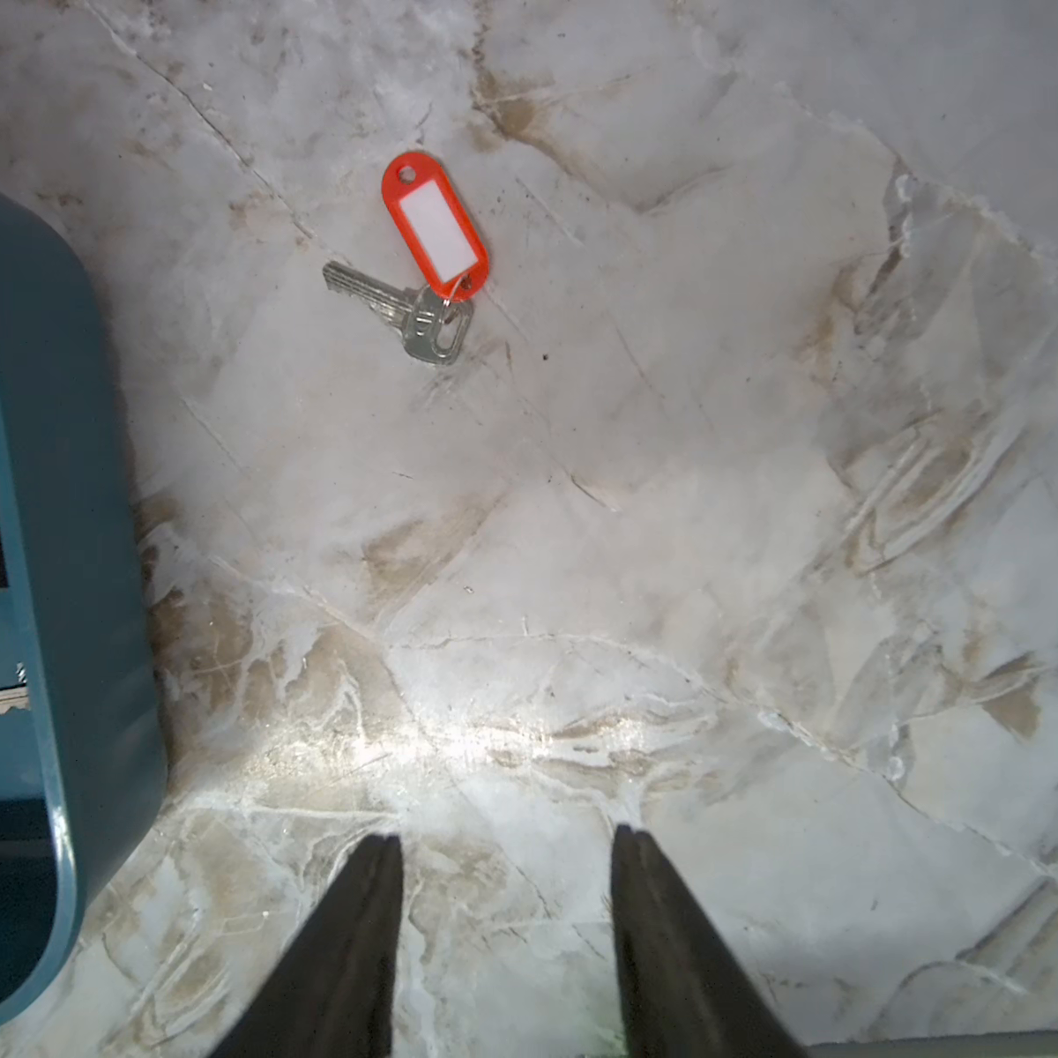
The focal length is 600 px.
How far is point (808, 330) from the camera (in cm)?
20.3
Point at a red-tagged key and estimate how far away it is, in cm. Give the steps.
Pixel: (418, 192)
Opposite edges: (405, 241), (464, 210)
Apparent size = sqrt((464 - 405)**2 + (241 - 210)**2) = 67 px
Actual size ~ 2.2 cm
Distance from the camera = focal length * actual size / apparent size = 600 * 2.2 / 67 = 19.7 cm
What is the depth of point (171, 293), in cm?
20.8
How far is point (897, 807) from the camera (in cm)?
22.1
